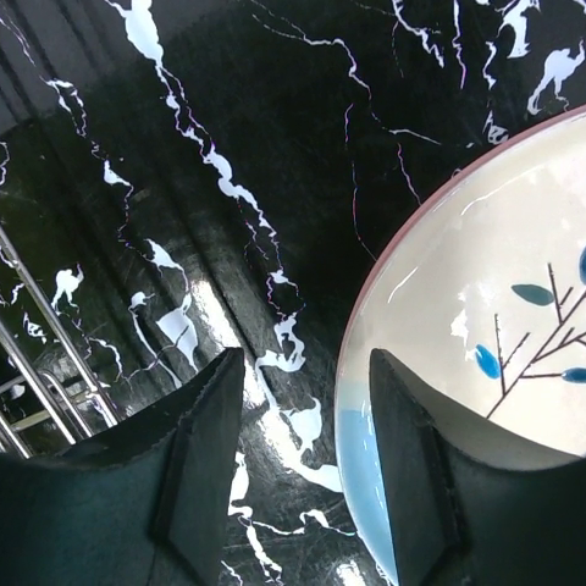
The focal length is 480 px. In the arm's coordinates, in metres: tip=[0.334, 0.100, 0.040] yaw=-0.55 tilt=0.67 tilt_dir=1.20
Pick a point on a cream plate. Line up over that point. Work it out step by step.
Cream plate: pixel (535, 289)
Where the gripper would land: (318, 331)
Error right in the image ≈ 0.071 m
Error up in the image ≈ 0.020 m
Image right, in the arm's axes = (cos(yaw), sin(yaw)) = (cos(-0.55), sin(-0.55)) = (0.853, -0.523)
Image up, in the arm's axes = (-sin(yaw), cos(yaw)) = (0.523, 0.853)
Move = error right × image right + error up × image up = 0.071 × (0.853, -0.523) + 0.020 × (0.523, 0.853) = (0.071, -0.020) m
New position = tip + move = (0.334, 0.100) + (0.071, -0.020) = (0.405, 0.080) m
Distance to move = √(0.071² + (-0.020)²) = 0.074 m
Lined up already (within 0.02 m)? 0.074 ≥ 0.02, so no
